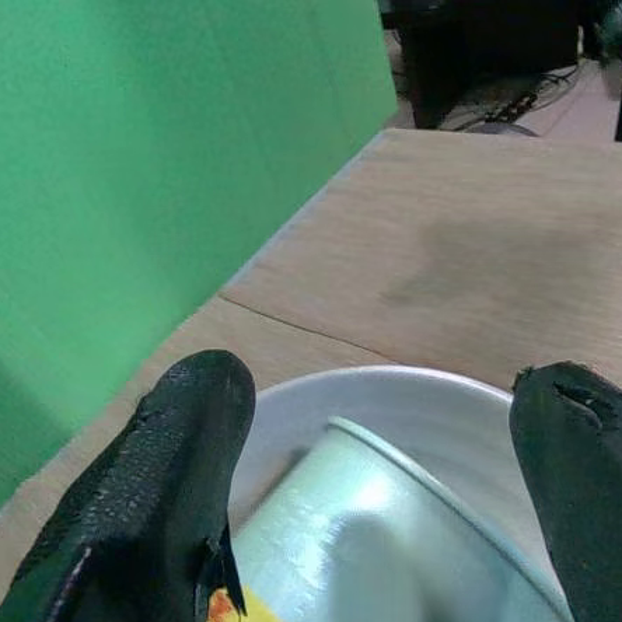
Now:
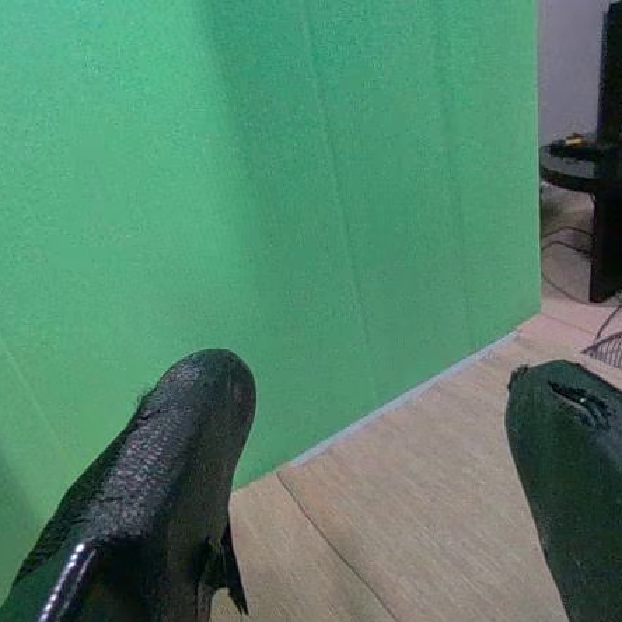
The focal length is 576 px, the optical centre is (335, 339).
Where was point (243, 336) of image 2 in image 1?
[154, 164]
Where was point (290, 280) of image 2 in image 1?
[182, 100]
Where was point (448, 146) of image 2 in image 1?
out of view
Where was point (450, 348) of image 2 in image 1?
[333, 152]
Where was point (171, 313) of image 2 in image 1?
[82, 147]
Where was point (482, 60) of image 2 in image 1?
out of view
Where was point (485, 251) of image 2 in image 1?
[342, 51]
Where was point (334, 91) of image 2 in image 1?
out of view
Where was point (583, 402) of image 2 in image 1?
on the gripper
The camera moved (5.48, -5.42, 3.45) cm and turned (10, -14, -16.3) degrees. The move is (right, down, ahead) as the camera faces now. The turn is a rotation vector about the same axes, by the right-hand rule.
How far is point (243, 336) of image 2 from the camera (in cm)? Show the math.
In image 1: (154, 164)
Lens distortion: small
Corrected for the turn = (154, 164) rotated by (-10, 14, 16.3) degrees = (341, 252)
Disparity in x = 341 - 243 = 98 px
Pixels from centre = 341 - 335 = 6 px
Depth = (focal length × move right - pixels from centre × move ahead) / disparity = (576 × 5.48 - 6 × 3.45) / 98 = (3156.48 - 20.7) / 98 = 3135.78 / 98 = 32.0 cm
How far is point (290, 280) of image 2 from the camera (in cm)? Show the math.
In image 1: (182, 100)
Lens distortion: small
Corrected for the turn = (182, 100) rotated by (-10, 14, 16.3) degrees = (383, 203)
Disparity in x = 383 - 290 = 93 px
Pixels from centre = 383 - 335 = 48 px
Depth = (focal length × move right - pixels from centre × move ahead) / disparity = (576 × 5.48 - 48 × 3.45) / 93 = (3156.48 - 165.6) / 93 = 2990.88 / 93 = 32.2 cm
